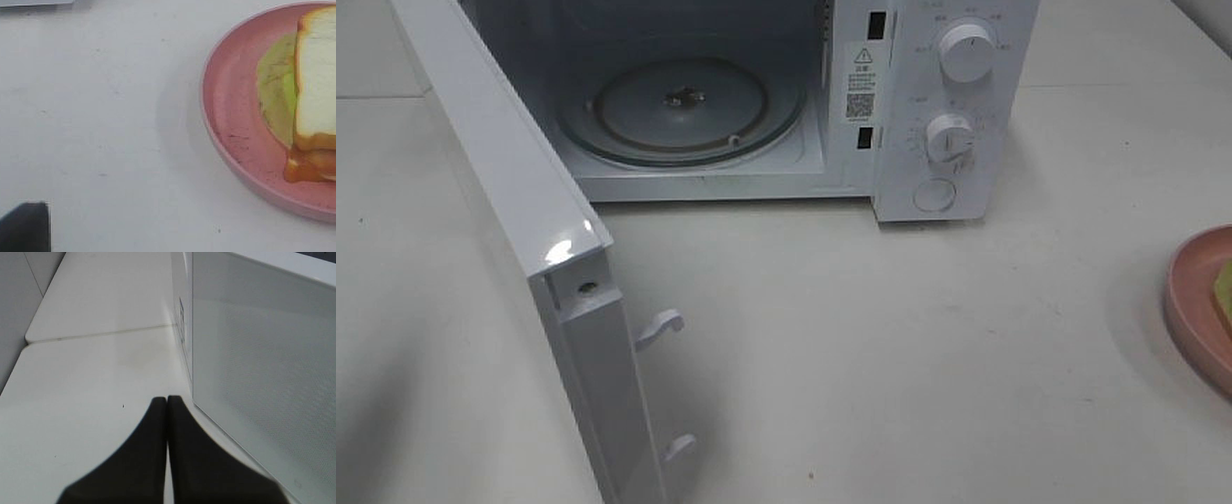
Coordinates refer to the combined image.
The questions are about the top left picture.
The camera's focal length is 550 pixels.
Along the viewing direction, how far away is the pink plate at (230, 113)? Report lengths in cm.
43.8 cm
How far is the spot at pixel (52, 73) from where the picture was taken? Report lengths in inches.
19.2 in
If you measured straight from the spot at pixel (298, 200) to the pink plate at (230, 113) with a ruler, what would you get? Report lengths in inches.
4.0 in
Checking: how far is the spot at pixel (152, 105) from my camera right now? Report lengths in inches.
18.0 in
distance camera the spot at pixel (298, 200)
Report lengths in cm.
36.7 cm
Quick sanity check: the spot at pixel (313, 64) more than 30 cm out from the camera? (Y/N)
Y
